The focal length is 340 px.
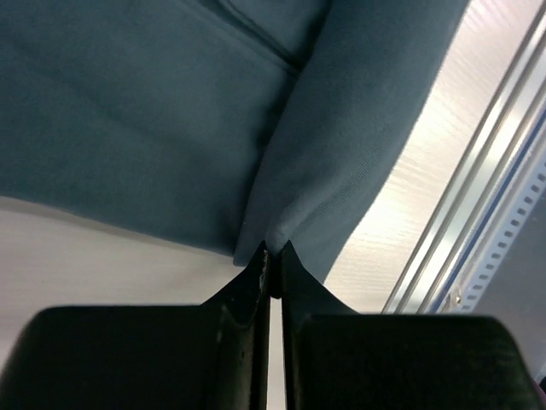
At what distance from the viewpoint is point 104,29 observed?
0.106 metres

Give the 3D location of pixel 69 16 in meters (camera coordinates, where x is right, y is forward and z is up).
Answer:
(-0.063, 0.100, 0.058)

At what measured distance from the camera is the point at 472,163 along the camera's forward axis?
0.757ft

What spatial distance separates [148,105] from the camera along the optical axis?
0.122 m

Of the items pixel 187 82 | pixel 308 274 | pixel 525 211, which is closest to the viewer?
pixel 308 274

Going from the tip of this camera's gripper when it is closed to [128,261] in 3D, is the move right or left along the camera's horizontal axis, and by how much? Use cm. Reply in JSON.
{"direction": "left", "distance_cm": 6.3}

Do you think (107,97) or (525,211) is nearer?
(107,97)

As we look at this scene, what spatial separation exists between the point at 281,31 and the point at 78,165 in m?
0.092

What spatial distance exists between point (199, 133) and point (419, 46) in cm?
9.7

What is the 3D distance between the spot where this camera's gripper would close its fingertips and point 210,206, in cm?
3.4

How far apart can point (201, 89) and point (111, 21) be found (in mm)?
36

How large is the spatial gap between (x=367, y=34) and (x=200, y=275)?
129 millimetres

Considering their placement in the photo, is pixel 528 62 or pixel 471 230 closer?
pixel 528 62

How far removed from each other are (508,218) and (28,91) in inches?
12.97

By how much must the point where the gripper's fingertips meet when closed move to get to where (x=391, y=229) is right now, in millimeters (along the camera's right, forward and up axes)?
(76, 70, 4)

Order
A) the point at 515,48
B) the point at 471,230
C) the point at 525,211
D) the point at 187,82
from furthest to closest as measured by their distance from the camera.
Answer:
the point at 525,211
the point at 471,230
the point at 515,48
the point at 187,82

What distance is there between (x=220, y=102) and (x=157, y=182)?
4.1cm

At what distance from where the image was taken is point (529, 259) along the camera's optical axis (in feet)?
1.110

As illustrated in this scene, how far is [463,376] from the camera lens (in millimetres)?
30

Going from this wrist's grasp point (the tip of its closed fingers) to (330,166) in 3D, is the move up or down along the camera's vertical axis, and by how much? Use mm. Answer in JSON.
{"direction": "up", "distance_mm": 35}

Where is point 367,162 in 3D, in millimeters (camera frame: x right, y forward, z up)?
(39, 145, 19)

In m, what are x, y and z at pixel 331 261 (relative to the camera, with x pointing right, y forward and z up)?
(0.030, 0.185, -0.031)

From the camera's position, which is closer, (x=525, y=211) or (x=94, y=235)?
(x=94, y=235)

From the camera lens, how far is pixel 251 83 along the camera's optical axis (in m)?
0.136

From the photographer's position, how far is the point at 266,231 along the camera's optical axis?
0.470ft

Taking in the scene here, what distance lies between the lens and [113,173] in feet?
0.415

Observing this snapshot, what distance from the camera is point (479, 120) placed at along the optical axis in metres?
0.219
